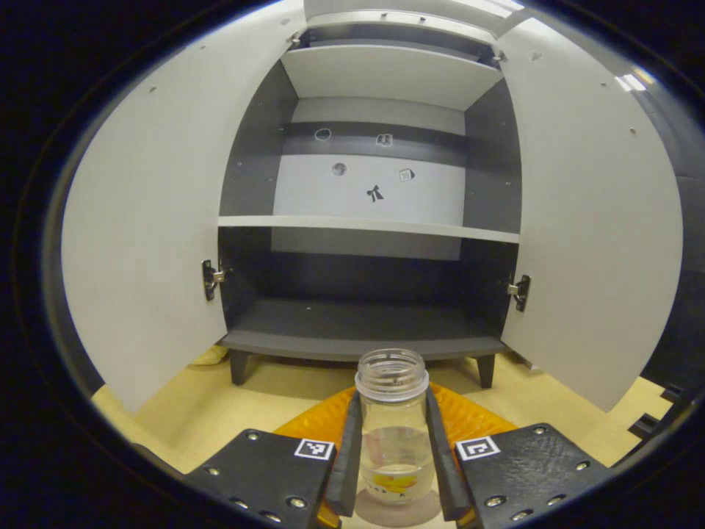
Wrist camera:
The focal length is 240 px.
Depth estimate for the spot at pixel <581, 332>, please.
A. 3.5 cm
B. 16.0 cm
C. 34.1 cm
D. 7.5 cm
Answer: B
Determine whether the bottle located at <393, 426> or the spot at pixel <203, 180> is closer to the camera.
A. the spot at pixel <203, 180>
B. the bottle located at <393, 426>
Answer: B
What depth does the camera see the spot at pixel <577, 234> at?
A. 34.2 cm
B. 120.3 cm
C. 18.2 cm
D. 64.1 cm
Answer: C
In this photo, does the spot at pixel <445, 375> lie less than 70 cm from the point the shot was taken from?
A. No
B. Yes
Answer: B
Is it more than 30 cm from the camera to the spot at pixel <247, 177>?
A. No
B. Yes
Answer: B
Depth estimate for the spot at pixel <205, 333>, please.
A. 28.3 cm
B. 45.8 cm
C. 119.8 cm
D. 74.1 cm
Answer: A
